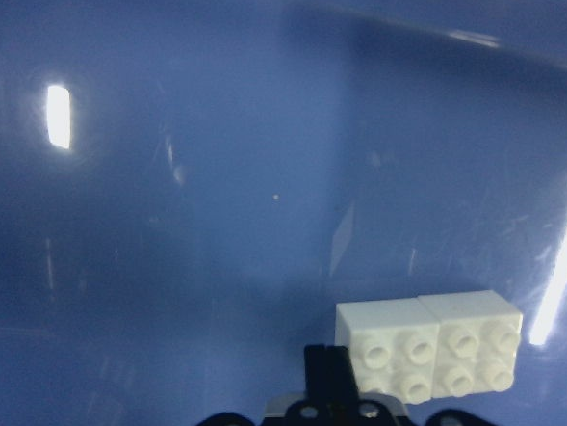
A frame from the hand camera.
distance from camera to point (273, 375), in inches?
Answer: Approximately 6.8 inches.
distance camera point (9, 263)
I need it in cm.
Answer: The camera is 14.4 centimeters from point (9, 263).
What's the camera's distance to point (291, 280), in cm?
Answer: 16.2 centimeters from the camera.
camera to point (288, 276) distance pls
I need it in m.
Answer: 0.161 meters, roughly.
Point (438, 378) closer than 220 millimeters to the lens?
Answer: yes
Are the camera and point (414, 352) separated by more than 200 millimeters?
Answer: no
